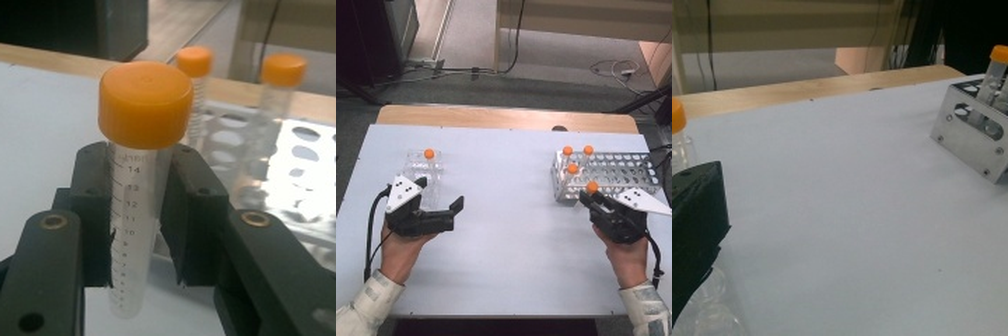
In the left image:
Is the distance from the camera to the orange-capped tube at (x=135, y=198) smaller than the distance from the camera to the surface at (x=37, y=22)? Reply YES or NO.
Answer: YES
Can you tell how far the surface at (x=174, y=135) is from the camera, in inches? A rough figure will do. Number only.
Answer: 3
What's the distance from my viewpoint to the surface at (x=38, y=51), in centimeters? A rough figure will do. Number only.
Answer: 56
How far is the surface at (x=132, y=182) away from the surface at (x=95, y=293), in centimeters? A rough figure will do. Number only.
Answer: 16
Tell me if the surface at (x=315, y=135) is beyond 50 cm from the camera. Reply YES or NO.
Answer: NO
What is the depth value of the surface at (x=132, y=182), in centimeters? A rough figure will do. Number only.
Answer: 8
